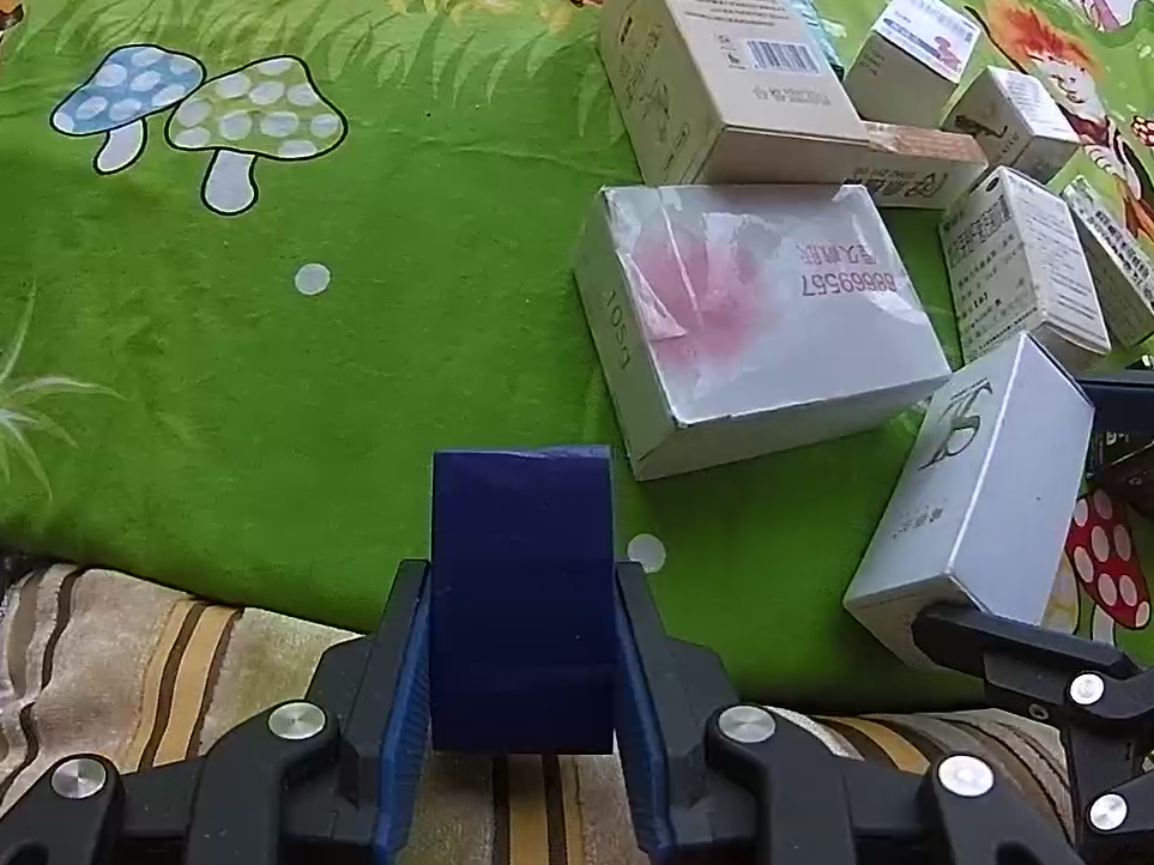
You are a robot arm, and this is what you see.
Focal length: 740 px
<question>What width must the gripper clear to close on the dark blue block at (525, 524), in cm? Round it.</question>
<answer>3</answer>
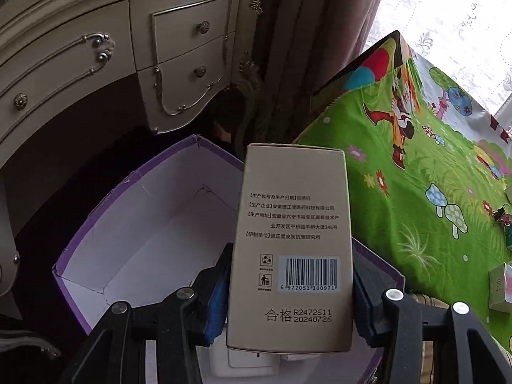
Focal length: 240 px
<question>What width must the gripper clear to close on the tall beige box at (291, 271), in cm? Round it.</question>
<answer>5</answer>
